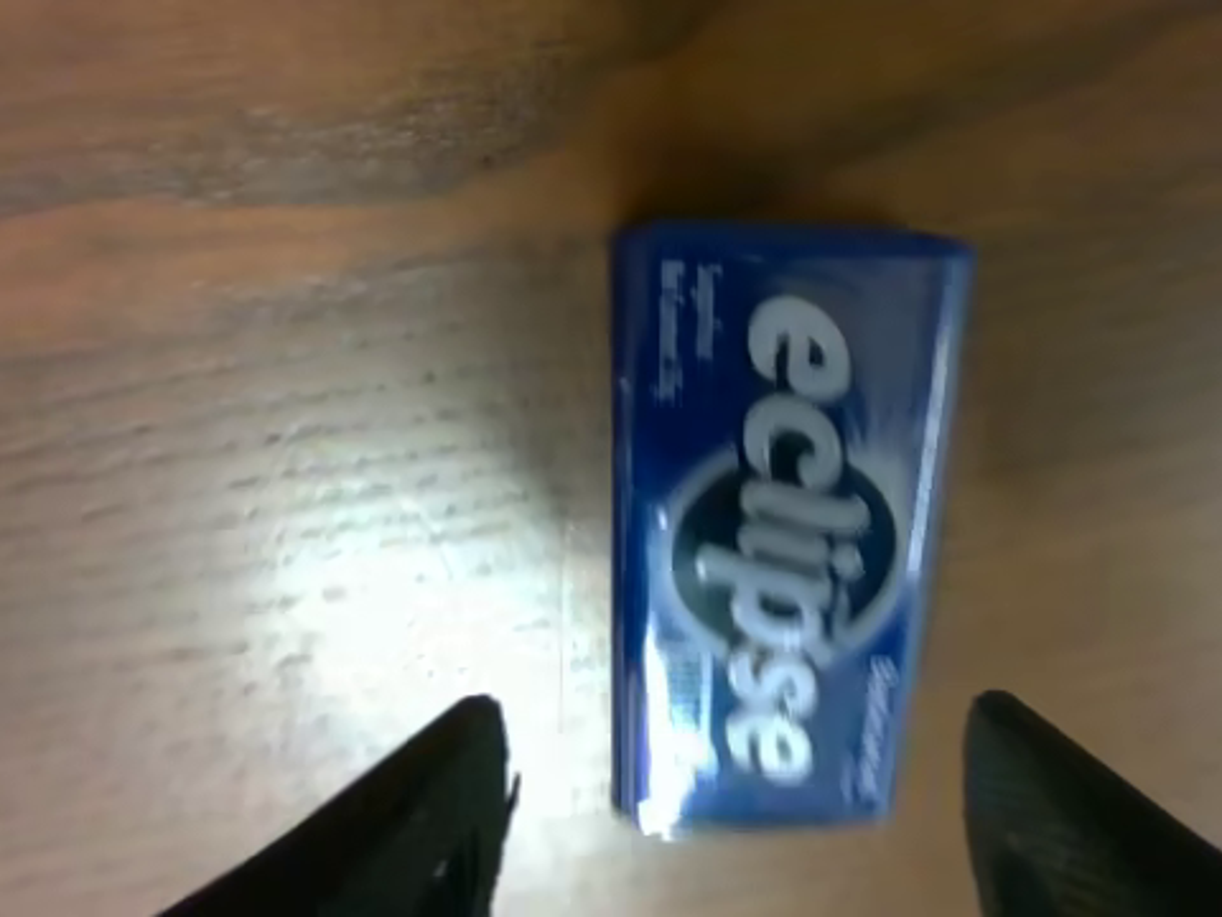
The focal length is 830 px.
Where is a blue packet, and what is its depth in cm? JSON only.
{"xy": [787, 322], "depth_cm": 9.2}
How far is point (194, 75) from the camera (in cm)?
9.4
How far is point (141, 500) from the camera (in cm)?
11.1
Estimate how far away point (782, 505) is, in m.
0.097
